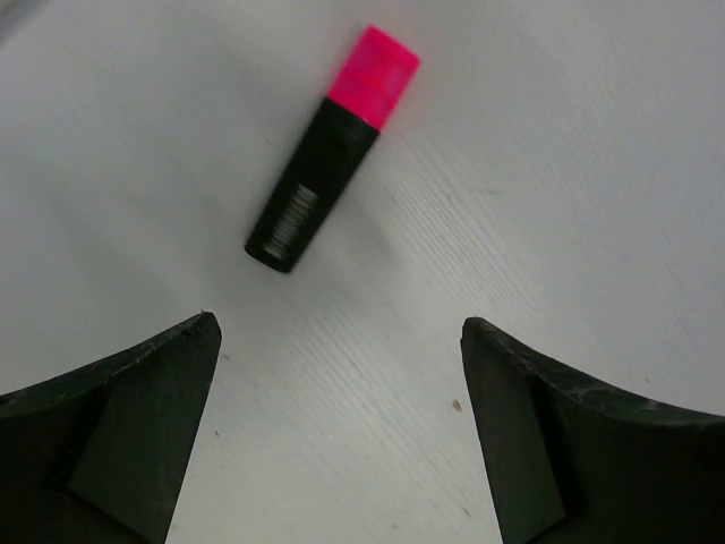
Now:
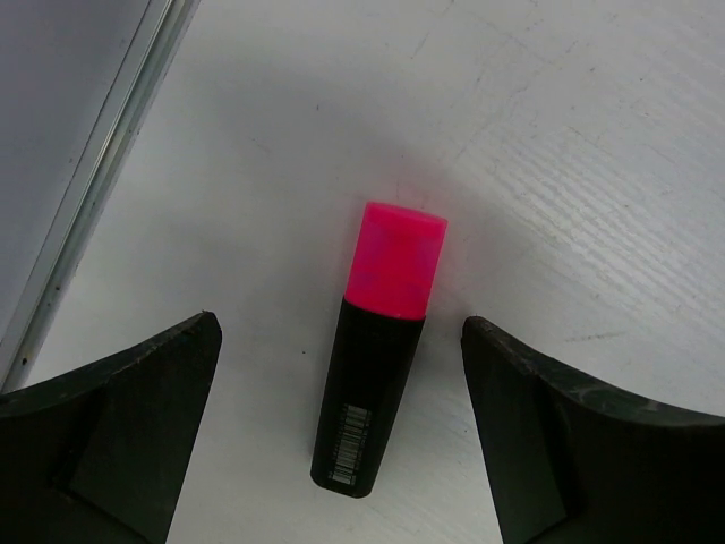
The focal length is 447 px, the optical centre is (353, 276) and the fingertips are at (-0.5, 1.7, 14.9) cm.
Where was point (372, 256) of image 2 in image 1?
[359, 66]
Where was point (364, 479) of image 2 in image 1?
[292, 256]
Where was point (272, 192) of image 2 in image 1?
out of view
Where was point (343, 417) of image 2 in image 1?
[294, 196]
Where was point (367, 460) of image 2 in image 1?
[300, 239]
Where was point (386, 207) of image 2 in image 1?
[383, 32]
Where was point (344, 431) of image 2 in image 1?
[291, 208]
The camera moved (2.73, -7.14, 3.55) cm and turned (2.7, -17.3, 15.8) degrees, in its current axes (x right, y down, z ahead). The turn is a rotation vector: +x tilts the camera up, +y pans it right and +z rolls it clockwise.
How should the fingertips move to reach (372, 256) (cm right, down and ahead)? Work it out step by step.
Same point in image 1: (359, 66)
Lens distortion: small
Corrected for the turn = (359, 66) rotated by (-2.7, 17.3, -15.8) degrees = (439, 73)
Parallax in y = 73 − 256 = -183 px
Pixels from centre = 73 − 276 = -203 px
Depth = (focal length × move down − pixels from centre × move ahead) / parallax = (447 × (-7.14) − (-203) × 3.55) / (-183) = (-3191.58 − (-720.65)) / (-183) = -2470.93 / (-183) = 13.5 cm
Right of the camera = (x − centre x) × depth / focal length = (372 − 353) × 13.5 / 447 = 0.6 cm
Down from the camera = (y − centre y) × depth / focal length = (256 − 276) × 13.5 / 447 = -0.6 cm
Offset = (right, down, depth) − fingertips = (0.6, -0.6, 13.5) − (-0.5, 1.7, 14.9) = (1.1, -2.3, -1.4) cm
Between the fingers? no
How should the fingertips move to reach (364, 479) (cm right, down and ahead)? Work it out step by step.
Same point in image 1: (292, 256)
Lens distortion: small
Corrected for the turn = (292, 256) rotated by (-2.7, 17.3, -15.8) degrees = (426, 276)
Parallax in y = 276 − 479 = -203 px
Pixels from centre = 276 − 276 = 0 px
Depth = (focal length × move down − pixels from centre × move ahead) / parallax = (447 × (-7.14) − 0 × 3.55) / (-203) = (-3191.58 − 0) / (-203) = -3191.58 / (-203) = 15.7 cm
Right of the camera = (x − centre x) × depth / focal length = (364 − 353) × 15.7 / 447 = 0.4 cm
Down from the camera = (y − centre y) × depth / focal length = (479 − 276) × 15.7 / 447 = 7.1 cm
Offset = (right, down, depth) − fingertips = (0.4, 7.1, 15.7) − (-0.5, 1.7, 14.9) = (0.9, 5.4, 0.8) cm
Between the fingers? no
